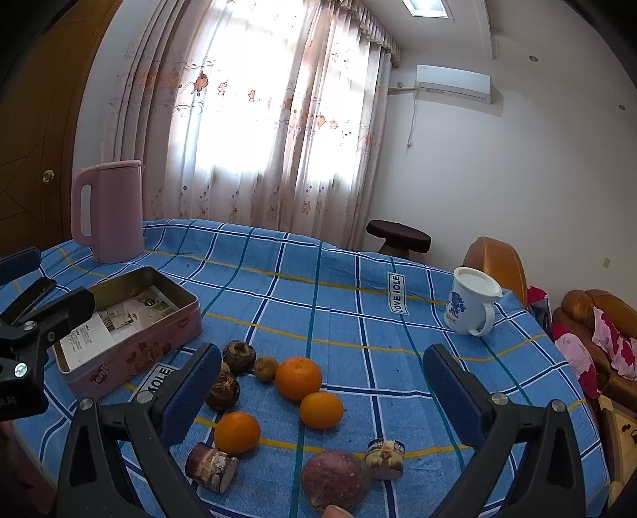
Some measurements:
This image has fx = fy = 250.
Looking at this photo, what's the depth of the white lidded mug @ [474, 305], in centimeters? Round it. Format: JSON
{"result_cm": 35}
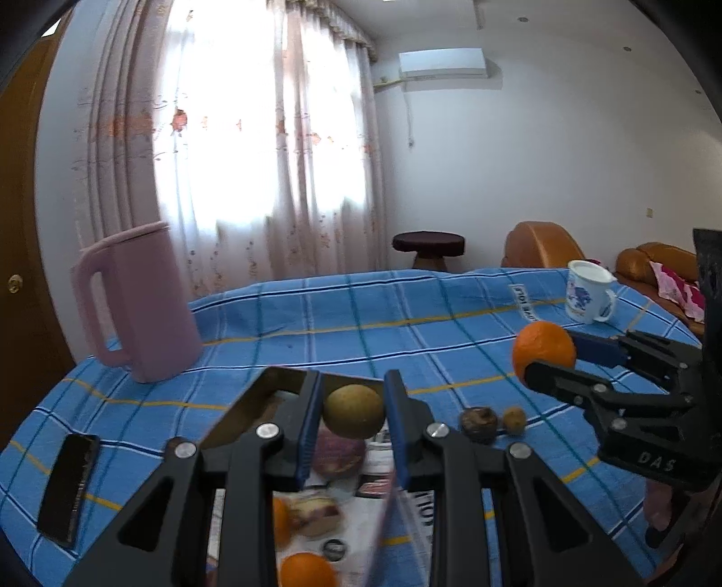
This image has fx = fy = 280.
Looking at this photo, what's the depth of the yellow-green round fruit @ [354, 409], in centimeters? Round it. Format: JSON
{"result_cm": 11}
